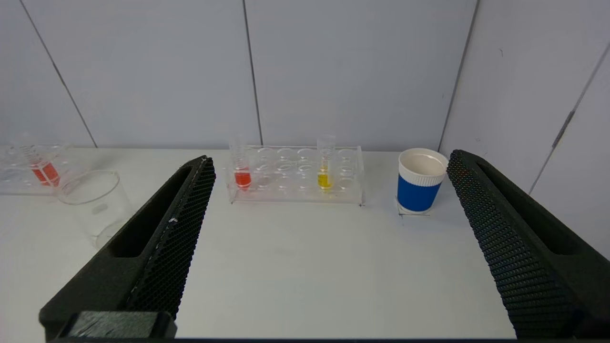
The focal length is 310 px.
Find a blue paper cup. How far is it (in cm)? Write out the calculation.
Position in the image: (422, 163)
Endpoints: (420, 213), (424, 148)
Size in pixels = √((424 − 420)² + (213 − 148)²) = 65 px
Actual size ≈ 10.7 cm
Distance from the camera = focal length × actual size / size in pixels = 310 × 10.7 / 65 = 51.0 cm
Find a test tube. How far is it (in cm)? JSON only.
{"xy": [238, 146], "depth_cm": 57.4}
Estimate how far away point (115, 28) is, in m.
0.564
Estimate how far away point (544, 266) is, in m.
0.072
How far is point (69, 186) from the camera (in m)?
0.449
